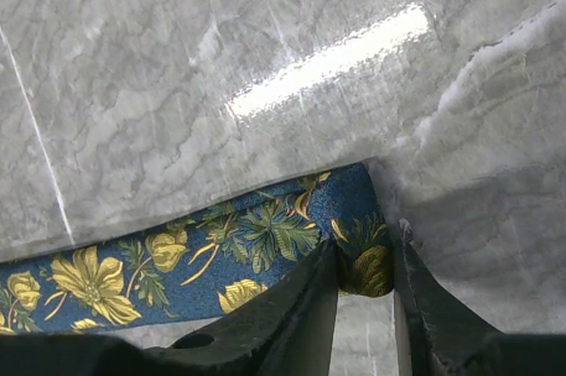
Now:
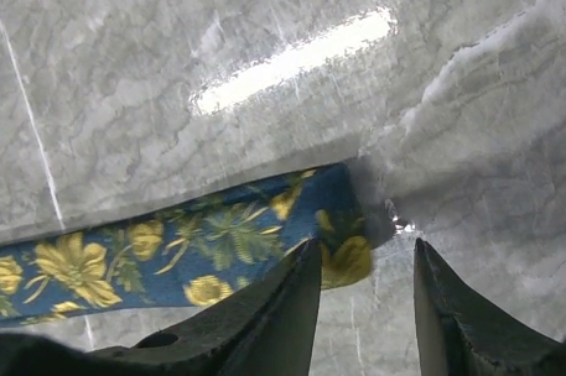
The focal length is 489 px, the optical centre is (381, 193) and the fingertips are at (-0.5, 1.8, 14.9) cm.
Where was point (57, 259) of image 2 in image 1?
[73, 274]
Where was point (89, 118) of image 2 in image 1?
[92, 131]
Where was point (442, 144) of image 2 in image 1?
[462, 157]
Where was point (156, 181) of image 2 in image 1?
[160, 197]
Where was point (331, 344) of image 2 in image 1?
[346, 372]
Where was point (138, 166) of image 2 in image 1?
[142, 181]
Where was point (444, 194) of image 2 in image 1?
[465, 214]
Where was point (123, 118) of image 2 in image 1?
[124, 131]
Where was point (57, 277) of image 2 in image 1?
[75, 293]
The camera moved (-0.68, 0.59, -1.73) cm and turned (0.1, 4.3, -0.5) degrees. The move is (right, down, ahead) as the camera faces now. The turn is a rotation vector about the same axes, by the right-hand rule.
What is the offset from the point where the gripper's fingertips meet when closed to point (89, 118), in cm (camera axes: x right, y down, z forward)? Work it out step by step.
Same point in image 1: (92, 131)
Lens distortion: small
With the camera's turn undone = (92, 131) rotated by (-0.1, -4.3, 0.5) degrees = (41, 126)
Disparity in x = 41 - 89 = -48 px
Pixels from centre = 41 - 381 = -340 px
Depth = (focal length · move right - pixels from centre · move ahead) / disparity = (489 · (-0.68) - (-340) · (-1.73)) / (-48) = (-332.52 - 588.2) / (-48) = -920.72 / (-48) = 19.2 cm
Right of the camera = (x - centre x) · depth / focal length = (89 - 381) · 19.2 / 489 = -11.5 cm
Down from the camera = (y - centre y) · depth / focal length = (118 - 193) · 19.2 / 489 = -2.9 cm
Offset = (right, down, depth) - fingertips = (-11.5, -2.9, 19.2) - (-0.5, 1.8, 14.9) = (-11.0, -4.7, 4.3) cm
Would closing now pinch that exact spot? no
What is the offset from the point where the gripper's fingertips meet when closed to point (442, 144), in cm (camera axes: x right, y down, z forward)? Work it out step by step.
Same point in image 1: (462, 157)
Lens distortion: small
With the camera's turn undone = (462, 157) rotated by (-0.1, -4.3, 0.5) degrees = (425, 159)
Disparity in x = 425 - 442 = -17 px
Pixels from centre = 425 - 381 = 44 px
Depth = (focal length · move right - pixels from centre · move ahead) / disparity = (489 · (-0.68) - 44 · (-1.73)) / (-17) = (-332.52 - (-76.12)) / (-17) = -256.4 / (-17) = 15.1 cm
Right of the camera = (x - centre x) · depth / focal length = (442 - 381) · 15.1 / 489 = 1.9 cm
Down from the camera = (y - centre y) · depth / focal length = (144 - 193) · 15.1 / 489 = -1.5 cm
Offset = (right, down, depth) - fingertips = (1.9, -1.5, 15.1) - (-0.5, 1.8, 14.9) = (2.4, -3.3, 0.2) cm
Would closing now pinch that exact spot? no
